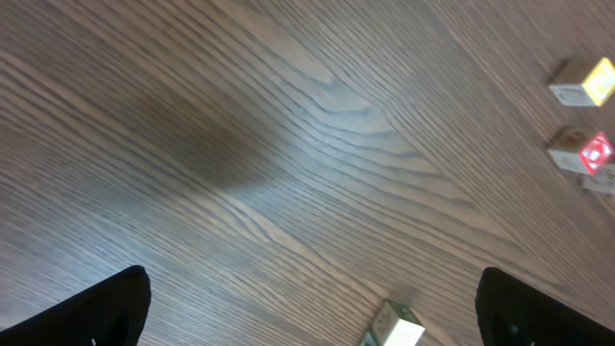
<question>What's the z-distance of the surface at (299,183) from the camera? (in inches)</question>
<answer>10.0 in</answer>
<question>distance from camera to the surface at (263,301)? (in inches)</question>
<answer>10.7 in</answer>
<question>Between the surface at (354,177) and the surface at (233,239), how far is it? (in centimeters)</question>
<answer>11.2 cm</answer>
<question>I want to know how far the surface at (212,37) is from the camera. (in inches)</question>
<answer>8.5 in</answer>
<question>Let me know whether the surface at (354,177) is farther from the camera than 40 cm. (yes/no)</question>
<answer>no</answer>
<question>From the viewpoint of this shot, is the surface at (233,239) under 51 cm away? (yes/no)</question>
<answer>yes</answer>
